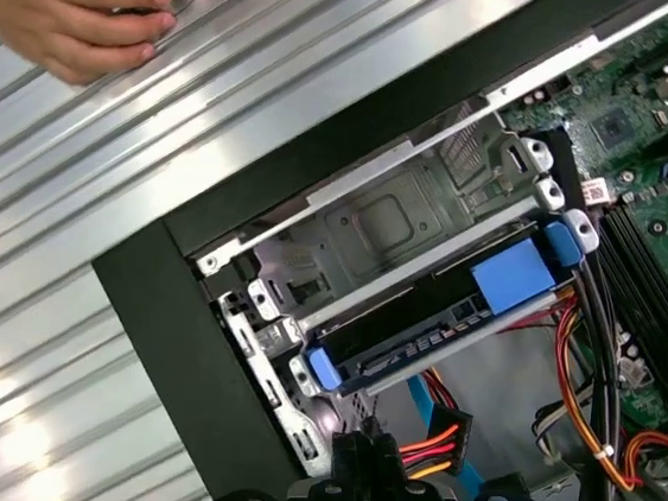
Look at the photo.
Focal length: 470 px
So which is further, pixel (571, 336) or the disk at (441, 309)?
pixel (571, 336)

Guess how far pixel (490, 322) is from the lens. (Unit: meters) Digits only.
0.193

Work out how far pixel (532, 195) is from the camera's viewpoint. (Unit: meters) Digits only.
0.184

